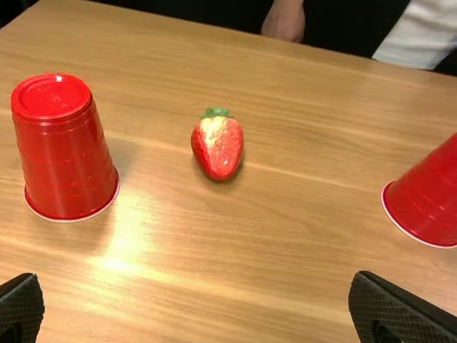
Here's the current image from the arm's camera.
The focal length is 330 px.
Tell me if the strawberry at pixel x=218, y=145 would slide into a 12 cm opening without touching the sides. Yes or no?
yes
